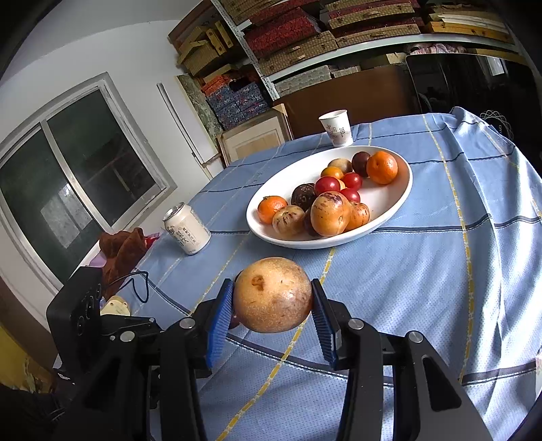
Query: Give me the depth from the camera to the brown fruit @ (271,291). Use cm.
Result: The brown fruit @ (271,291) sits about 10.2 cm away.
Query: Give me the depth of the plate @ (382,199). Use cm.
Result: The plate @ (382,199) sits about 25.2 cm away.
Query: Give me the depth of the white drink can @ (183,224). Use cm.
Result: The white drink can @ (183,224) sits about 35.0 cm away.
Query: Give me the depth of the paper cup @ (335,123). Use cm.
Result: The paper cup @ (335,123) sits about 42.4 cm away.
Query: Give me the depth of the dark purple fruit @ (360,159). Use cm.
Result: The dark purple fruit @ (360,159) sits about 29.4 cm away.
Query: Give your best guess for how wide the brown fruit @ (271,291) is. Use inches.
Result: The brown fruit @ (271,291): about 1.7 in.
